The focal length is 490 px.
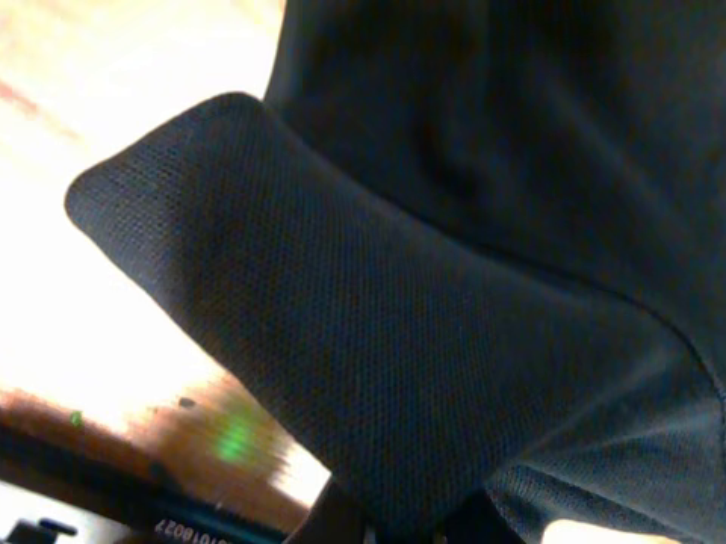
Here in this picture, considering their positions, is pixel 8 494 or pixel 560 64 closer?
pixel 560 64

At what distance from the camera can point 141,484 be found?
0.24 meters

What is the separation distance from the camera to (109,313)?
213 mm

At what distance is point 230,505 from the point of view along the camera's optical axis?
0.25 meters

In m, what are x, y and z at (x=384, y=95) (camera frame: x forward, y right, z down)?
(0.179, 0.008, -0.064)

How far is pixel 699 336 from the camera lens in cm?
20.3

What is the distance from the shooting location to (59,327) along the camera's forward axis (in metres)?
0.21

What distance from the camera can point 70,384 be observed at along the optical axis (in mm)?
226

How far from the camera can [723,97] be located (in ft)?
0.56

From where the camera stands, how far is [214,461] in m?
0.24

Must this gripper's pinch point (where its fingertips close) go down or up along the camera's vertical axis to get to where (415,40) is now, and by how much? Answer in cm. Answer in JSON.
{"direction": "up", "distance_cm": 11.5}

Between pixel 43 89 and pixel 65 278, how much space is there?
0.237 ft

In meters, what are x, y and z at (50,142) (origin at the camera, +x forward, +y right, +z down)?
(0.186, -0.112, -0.047)

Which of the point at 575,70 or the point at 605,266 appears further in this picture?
the point at 605,266

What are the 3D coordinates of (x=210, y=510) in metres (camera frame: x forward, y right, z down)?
(0.250, -0.075, 0.119)

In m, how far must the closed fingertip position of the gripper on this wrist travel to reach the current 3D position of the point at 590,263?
0.14

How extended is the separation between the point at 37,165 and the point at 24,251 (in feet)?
0.12

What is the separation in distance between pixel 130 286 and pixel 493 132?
157 millimetres

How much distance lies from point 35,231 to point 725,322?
0.29 metres

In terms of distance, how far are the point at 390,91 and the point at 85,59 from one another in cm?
10.5

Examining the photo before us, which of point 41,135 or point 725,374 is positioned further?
point 725,374

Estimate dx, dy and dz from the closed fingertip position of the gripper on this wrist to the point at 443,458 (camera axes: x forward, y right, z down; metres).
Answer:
(-0.021, 0.005, -0.005)

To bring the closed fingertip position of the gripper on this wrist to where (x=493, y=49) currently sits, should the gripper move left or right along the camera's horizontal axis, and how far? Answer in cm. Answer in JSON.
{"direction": "right", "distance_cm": 4.0}

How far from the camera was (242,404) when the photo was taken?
0.754 feet

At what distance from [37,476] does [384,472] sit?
0.21 m
